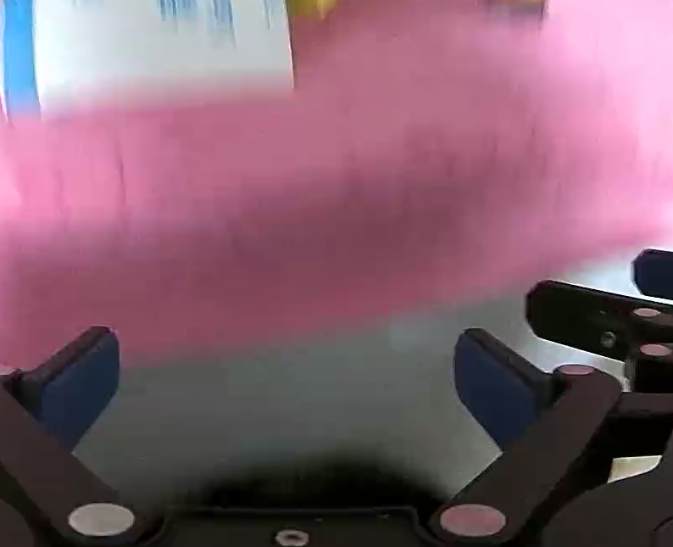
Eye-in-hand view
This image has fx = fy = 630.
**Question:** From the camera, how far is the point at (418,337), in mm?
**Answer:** Estimated at 384 mm.

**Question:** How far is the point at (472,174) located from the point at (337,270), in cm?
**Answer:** 6.5 cm

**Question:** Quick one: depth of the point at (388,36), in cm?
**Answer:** Roughly 29.7 cm from the viewpoint.

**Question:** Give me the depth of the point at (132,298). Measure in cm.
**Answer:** 22.4 cm, roughly.

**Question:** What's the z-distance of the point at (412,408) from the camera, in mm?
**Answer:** That's 426 mm.

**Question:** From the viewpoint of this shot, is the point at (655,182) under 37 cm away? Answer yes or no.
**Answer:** Yes.

